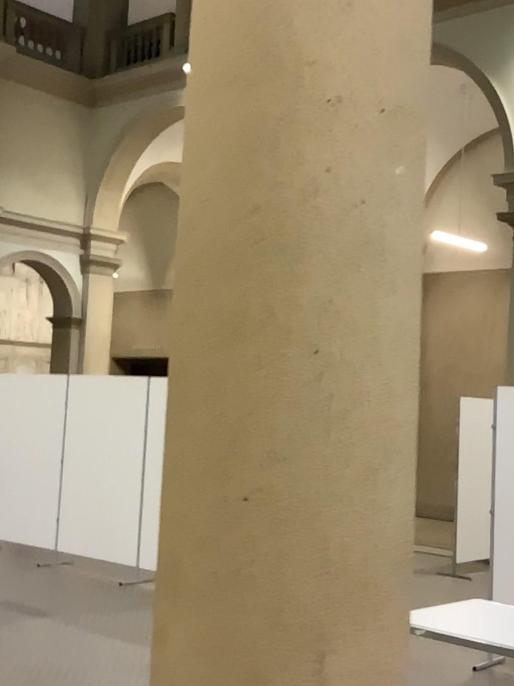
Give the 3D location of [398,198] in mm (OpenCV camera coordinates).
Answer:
(285, -290, 2020)

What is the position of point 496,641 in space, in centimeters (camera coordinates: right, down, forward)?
(67, 82, 281)

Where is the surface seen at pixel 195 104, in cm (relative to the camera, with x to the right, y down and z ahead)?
(-13, -49, 207)

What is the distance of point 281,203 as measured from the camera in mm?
1923

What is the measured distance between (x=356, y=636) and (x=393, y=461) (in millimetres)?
339

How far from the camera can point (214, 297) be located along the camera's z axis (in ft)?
6.40

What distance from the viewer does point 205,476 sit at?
1938 millimetres

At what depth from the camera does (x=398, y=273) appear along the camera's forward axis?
79.1 inches

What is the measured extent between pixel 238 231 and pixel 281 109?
250 mm

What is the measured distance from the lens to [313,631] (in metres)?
1.87

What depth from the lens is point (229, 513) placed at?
6.26ft

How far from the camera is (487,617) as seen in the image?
294 centimetres

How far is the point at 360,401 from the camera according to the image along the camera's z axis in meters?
1.93

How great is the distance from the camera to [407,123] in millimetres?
2047
